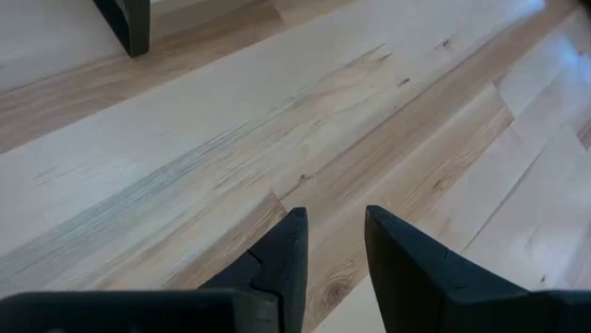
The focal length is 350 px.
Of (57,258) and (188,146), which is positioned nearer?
(57,258)

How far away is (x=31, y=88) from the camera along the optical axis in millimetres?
184

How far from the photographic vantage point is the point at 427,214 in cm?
27.0

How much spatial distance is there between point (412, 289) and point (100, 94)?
0.20m

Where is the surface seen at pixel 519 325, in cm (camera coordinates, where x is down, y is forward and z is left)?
(1.9, 4.0, -2.6)

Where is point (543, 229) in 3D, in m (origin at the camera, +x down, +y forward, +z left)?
(0.059, 0.322, -0.234)

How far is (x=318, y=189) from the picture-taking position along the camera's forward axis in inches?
9.35

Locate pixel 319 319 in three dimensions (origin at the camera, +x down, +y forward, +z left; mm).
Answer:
(95, 216, -15)

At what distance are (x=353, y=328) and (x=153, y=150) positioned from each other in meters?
0.17

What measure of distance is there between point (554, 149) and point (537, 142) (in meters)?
0.03

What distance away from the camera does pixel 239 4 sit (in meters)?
0.25

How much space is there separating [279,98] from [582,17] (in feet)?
1.61

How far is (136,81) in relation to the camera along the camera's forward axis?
0.678ft

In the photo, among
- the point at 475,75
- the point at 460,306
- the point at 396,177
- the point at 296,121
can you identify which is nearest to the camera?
the point at 460,306

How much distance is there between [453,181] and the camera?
0.29 metres

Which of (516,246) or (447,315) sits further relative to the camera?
(516,246)

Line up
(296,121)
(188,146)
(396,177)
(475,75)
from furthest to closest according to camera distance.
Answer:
(475,75) → (396,177) → (296,121) → (188,146)

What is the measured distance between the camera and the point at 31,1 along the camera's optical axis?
195mm

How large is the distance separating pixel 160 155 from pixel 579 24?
0.56m

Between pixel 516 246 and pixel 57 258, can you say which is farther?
pixel 516 246

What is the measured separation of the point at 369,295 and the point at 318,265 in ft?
0.14

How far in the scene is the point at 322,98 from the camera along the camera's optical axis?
25.7 cm

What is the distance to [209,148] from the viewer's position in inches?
8.44
